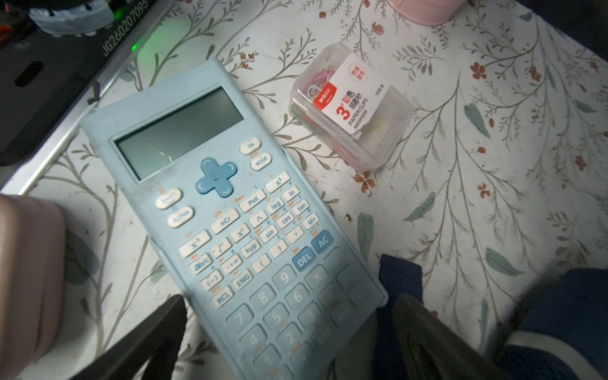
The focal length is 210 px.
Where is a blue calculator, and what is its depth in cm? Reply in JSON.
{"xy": [230, 214], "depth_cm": 10.5}
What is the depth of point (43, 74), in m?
0.110
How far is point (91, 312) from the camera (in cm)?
9.9
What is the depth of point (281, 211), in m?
0.111
